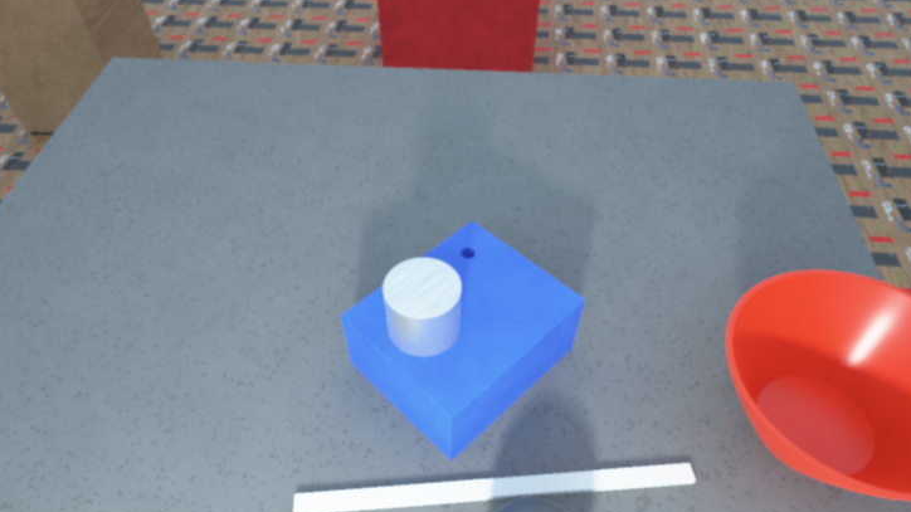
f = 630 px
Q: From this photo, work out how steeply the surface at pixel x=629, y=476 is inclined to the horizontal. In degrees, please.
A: 0
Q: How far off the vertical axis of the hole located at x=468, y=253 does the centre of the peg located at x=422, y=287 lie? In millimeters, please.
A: 81
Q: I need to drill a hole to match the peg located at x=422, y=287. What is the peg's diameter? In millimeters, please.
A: 54
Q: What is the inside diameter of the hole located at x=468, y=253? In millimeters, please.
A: 12
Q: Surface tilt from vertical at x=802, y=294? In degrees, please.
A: 27
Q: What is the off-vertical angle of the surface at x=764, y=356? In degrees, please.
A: 31
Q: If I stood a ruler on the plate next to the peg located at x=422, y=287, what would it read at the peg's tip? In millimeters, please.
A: 46
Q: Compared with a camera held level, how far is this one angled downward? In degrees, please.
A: 48
